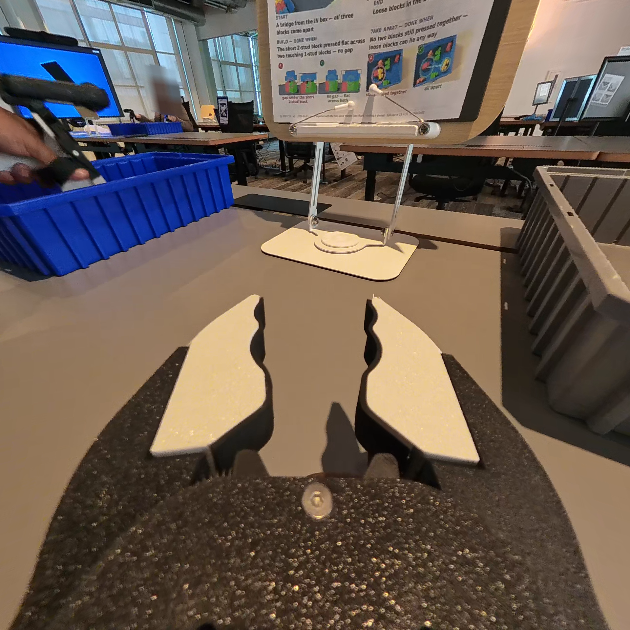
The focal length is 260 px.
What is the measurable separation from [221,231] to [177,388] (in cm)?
48.6

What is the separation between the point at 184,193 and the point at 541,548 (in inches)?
24.17

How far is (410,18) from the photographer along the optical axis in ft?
0.957

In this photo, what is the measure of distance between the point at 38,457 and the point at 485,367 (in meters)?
0.340

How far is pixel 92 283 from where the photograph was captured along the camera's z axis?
1.178 ft

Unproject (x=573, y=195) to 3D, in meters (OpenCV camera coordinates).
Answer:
(0.380, -0.176, 0.389)

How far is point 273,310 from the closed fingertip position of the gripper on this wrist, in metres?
0.163

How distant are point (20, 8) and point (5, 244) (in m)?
7.611

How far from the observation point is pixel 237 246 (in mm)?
444

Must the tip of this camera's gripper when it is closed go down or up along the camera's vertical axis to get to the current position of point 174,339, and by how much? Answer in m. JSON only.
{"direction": "down", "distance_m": 0.033}

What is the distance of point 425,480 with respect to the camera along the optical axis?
2.49 inches

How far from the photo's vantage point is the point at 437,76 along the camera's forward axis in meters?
0.290

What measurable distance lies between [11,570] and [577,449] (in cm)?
33.0

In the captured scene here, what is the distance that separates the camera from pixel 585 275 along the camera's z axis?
0.165 m

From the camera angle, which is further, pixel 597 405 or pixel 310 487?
pixel 597 405

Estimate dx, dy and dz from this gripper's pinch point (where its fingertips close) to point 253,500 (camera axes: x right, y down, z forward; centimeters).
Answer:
(-1.2, 4.3, -9.5)

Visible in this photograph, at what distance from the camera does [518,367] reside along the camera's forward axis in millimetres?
228

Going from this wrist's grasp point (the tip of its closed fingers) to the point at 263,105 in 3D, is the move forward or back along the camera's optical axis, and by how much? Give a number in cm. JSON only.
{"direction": "forward", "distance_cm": 26.8}

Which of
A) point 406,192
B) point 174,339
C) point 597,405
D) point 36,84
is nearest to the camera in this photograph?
point 597,405

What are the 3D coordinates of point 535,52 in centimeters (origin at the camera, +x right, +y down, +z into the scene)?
(369.3, -439.5, 441.7)

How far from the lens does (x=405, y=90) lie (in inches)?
12.56

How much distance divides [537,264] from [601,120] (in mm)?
2387

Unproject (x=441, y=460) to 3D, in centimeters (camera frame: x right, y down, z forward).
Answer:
(2.9, 3.4, 6.2)

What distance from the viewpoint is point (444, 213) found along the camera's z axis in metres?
0.556

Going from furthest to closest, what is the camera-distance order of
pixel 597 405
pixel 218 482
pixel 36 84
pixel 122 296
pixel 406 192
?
pixel 406 192
pixel 36 84
pixel 122 296
pixel 597 405
pixel 218 482

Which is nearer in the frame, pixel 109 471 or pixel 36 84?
pixel 109 471

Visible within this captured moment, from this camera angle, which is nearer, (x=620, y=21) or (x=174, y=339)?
(x=174, y=339)
